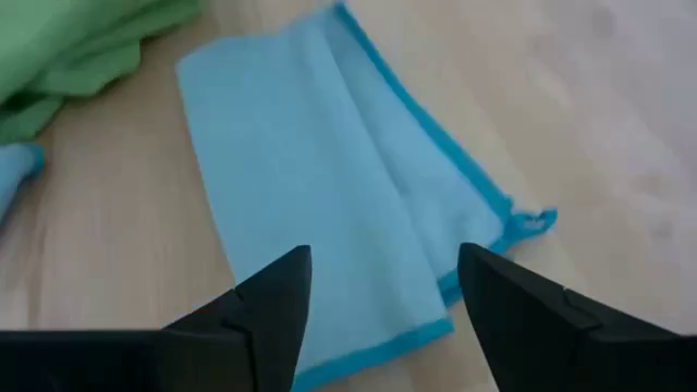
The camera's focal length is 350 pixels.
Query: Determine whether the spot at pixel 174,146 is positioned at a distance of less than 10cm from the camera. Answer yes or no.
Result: No
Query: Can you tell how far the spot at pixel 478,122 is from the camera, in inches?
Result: 8.1in
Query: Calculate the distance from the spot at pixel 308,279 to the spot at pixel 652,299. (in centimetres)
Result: 16.6cm
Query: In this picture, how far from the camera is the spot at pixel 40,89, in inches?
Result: 7.2in
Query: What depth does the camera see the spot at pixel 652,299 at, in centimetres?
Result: 16.1cm
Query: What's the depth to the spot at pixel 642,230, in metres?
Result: 0.178m
